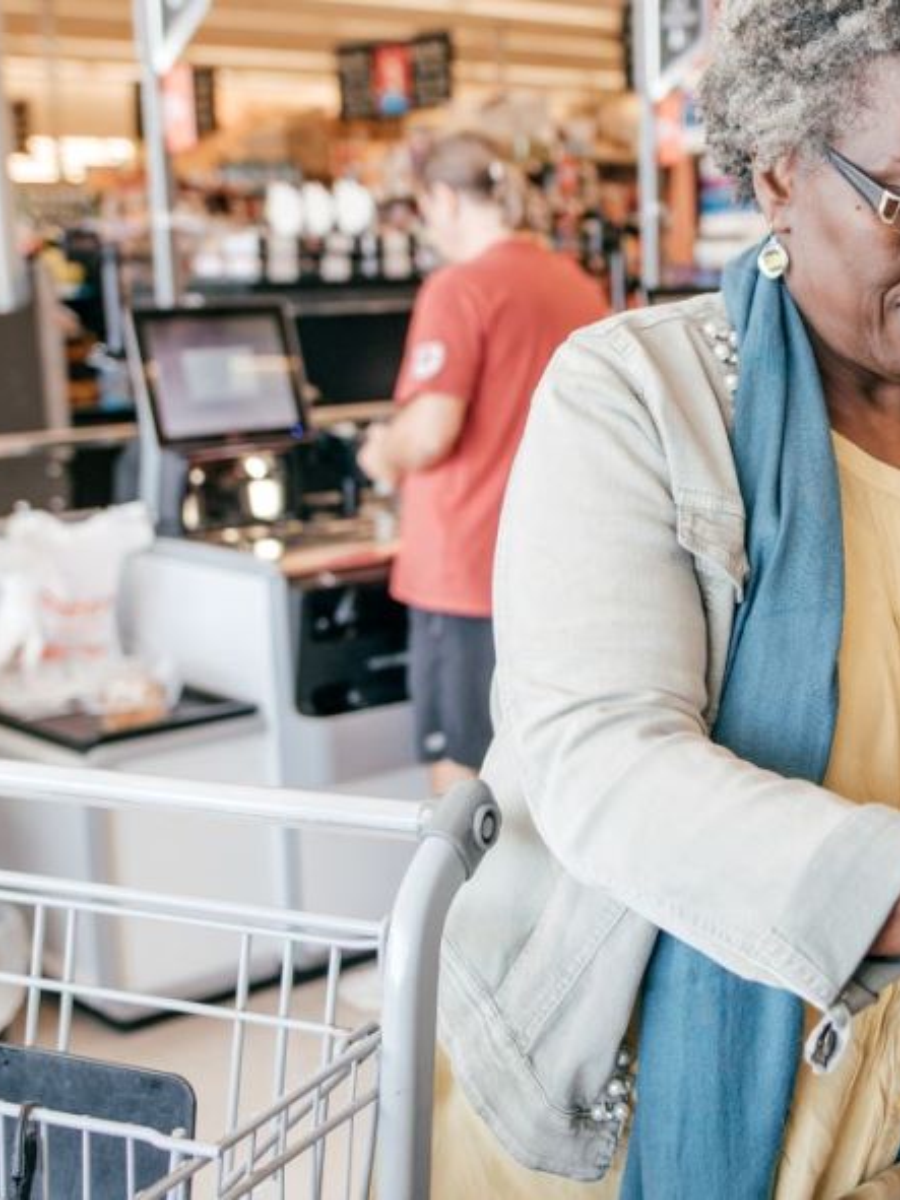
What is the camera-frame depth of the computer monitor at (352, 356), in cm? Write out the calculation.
Edges: (294, 326), (409, 326)
True size parallel to the image plane ~ 31.5 cm
Apparent size = 409 - 294 = 115 px
Focal length ~ 1820 px
Depth = focal length * true size / apparent size = 1820 * 31.5 / 115 = 498.5 cm
